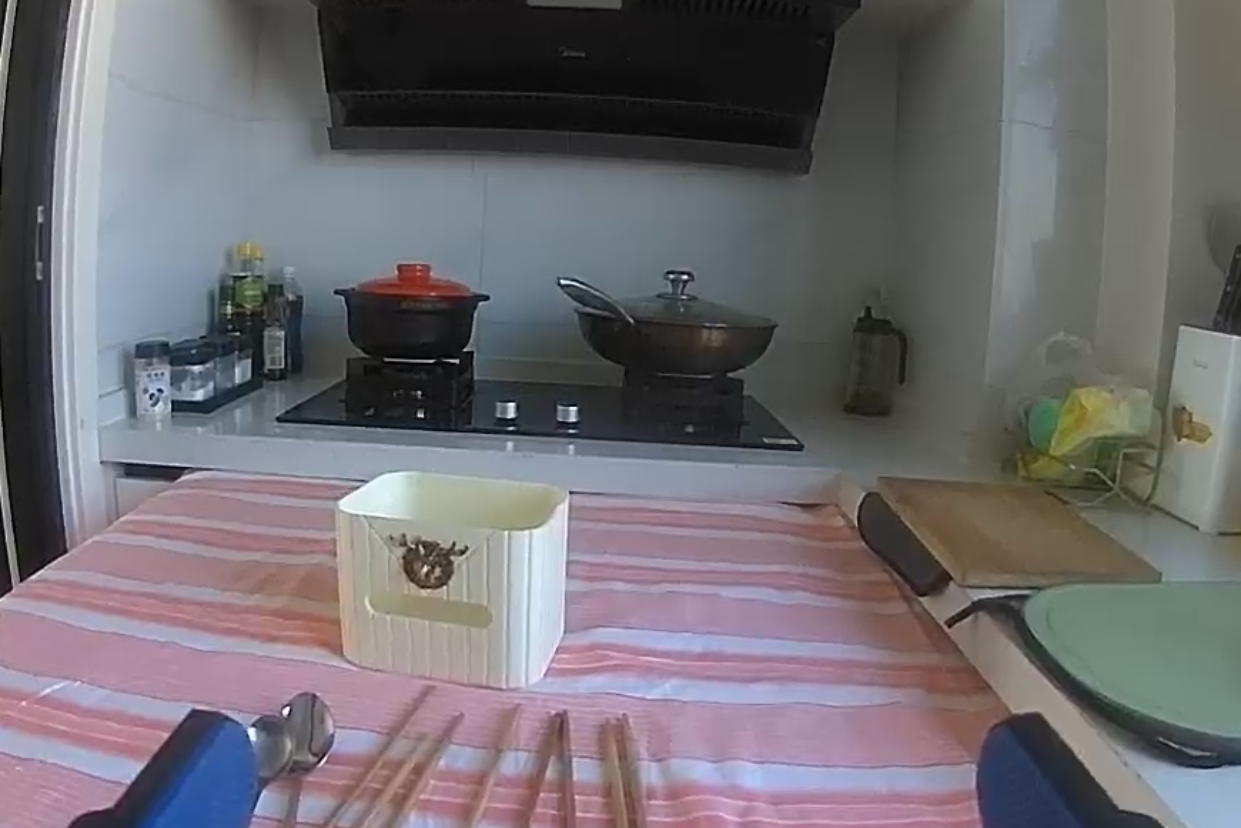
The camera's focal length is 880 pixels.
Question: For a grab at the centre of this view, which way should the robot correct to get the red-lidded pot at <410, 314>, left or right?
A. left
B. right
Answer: A. left

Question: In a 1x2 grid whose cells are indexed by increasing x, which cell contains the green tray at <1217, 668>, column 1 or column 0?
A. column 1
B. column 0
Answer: A. column 1

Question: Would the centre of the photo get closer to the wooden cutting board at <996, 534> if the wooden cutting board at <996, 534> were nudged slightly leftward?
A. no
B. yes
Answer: B. yes

